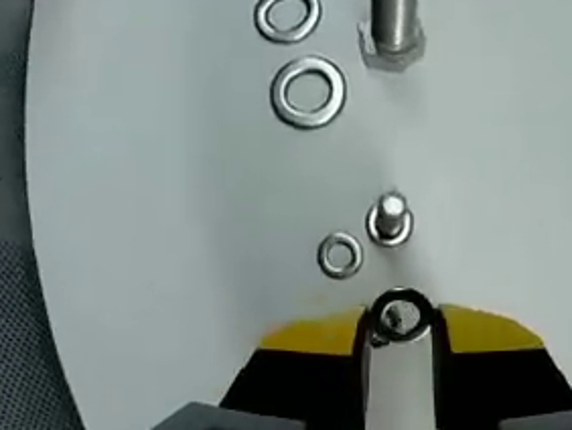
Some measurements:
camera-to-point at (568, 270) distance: 16 cm
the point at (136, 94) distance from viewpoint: 22 cm
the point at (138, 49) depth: 23 cm
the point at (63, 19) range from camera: 25 cm
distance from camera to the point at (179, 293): 20 cm
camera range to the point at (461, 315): 10 cm
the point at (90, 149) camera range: 22 cm
